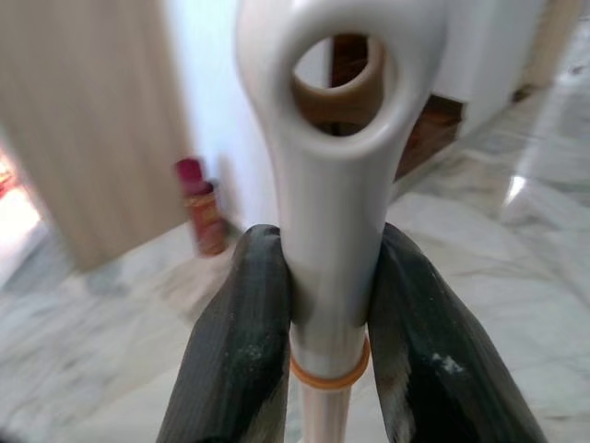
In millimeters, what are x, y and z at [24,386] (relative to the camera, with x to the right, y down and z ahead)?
(-642, 387, 872)

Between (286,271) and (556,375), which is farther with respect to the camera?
(556,375)

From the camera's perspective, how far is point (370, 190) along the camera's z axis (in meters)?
0.066

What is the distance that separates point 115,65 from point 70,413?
32.18 inches

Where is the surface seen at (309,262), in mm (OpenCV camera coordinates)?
(2, 8, 75)

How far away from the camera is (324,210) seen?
2.62 inches

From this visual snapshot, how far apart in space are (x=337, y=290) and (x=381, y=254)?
0.012 metres

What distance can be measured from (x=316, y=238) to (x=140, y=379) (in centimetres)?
96.1

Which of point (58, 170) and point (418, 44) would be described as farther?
point (58, 170)

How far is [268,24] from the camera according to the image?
0.072 meters

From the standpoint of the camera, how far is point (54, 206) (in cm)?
98.0

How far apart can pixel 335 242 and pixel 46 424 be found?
1030 millimetres

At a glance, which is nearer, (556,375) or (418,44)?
(418,44)

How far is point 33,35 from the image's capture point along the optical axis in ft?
2.655

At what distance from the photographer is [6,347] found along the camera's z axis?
3.097ft

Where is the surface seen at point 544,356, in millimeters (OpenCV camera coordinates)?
(582, 326, 898)

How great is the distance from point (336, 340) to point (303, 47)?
6.5 cm

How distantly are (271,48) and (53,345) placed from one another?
112.4cm

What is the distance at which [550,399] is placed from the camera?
0.830 meters

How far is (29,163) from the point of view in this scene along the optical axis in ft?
2.945

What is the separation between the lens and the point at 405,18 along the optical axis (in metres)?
0.061
